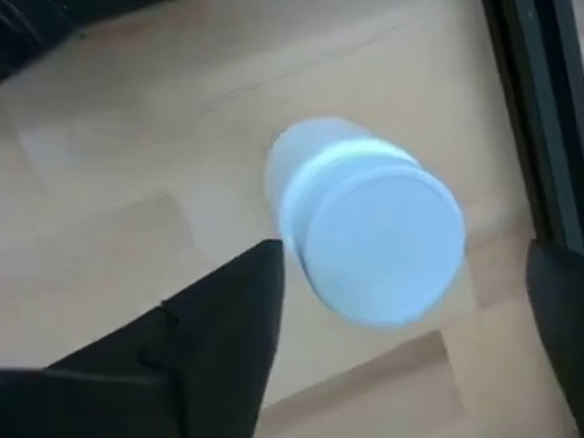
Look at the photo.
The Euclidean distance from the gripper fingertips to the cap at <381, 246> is 0.01 metres.
